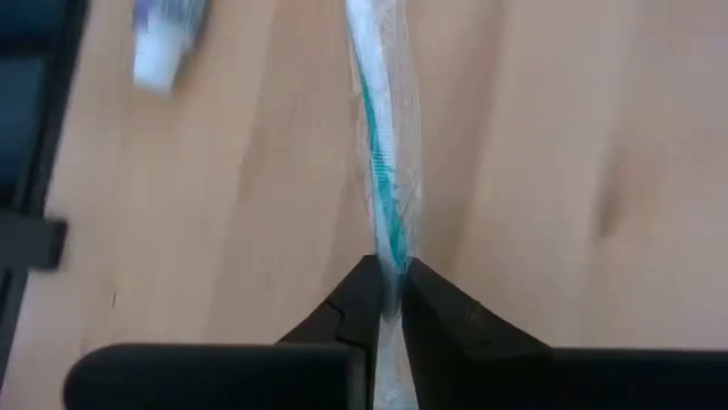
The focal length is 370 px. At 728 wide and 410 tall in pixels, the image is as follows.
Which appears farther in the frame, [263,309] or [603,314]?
[263,309]

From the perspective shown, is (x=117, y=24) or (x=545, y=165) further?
(x=117, y=24)

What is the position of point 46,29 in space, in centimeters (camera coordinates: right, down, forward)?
(-15.5, -8.8, 18.0)

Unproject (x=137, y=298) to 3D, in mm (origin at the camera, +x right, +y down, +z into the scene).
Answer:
(-98, 40, 161)

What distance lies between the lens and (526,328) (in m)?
0.127

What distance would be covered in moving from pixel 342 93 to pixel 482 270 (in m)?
0.086

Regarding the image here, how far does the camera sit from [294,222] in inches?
5.83

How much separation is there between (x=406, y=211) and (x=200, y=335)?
100 mm

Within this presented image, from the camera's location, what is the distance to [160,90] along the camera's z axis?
6.50 inches

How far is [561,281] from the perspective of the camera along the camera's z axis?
12.6 cm

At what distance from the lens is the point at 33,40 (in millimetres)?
181

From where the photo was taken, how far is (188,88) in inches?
6.40

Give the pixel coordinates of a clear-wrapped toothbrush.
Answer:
[380, 125]

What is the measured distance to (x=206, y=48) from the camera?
16.2 centimetres

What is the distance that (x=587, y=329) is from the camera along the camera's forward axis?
0.123 metres

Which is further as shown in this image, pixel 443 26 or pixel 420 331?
pixel 443 26

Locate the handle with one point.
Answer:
(394, 253)

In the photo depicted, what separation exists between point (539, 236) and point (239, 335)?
0.122m

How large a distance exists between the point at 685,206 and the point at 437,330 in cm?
10.7
